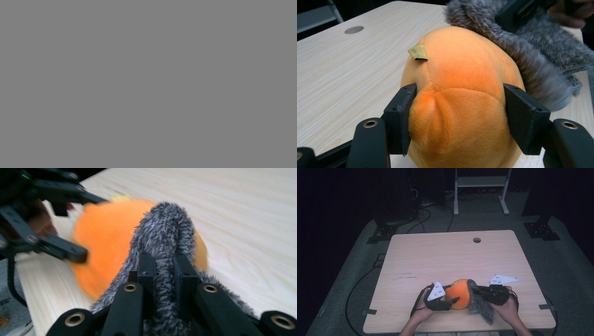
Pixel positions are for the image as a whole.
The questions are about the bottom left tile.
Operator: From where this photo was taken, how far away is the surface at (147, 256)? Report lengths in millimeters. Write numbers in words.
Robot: Ninety-two millimetres
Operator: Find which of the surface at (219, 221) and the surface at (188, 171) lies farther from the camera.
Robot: The surface at (188, 171)
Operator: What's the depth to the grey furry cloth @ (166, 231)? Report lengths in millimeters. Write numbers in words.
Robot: One hundred four millimetres
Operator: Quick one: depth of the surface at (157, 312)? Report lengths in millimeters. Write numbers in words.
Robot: Seventy-eight millimetres
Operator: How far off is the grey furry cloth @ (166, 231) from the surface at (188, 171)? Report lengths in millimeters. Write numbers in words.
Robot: Three hundred sixty-one millimetres
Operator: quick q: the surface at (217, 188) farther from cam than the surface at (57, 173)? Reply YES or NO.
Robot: YES
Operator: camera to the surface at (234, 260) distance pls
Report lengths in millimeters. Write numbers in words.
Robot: Two hundred twelve millimetres
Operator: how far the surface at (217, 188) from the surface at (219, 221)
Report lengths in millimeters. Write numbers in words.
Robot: One hundred four millimetres
